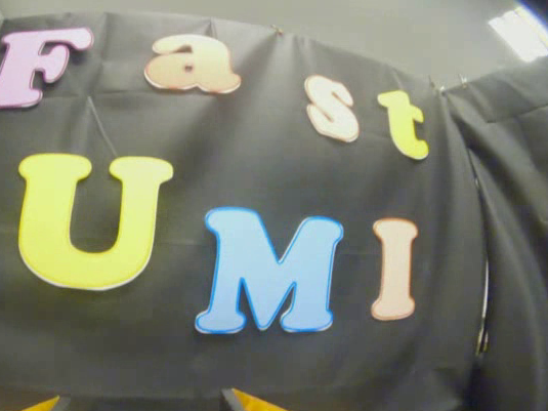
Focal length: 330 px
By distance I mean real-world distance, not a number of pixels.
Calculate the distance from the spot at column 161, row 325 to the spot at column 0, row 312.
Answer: approximately 0.369m
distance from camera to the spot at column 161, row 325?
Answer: approximately 0.617m
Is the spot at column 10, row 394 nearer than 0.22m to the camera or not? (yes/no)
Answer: no
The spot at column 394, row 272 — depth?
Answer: approximately 0.874m
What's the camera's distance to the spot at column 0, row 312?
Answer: approximately 0.477m
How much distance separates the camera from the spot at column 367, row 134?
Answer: approximately 0.933m
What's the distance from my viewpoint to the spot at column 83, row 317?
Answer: approximately 0.554m
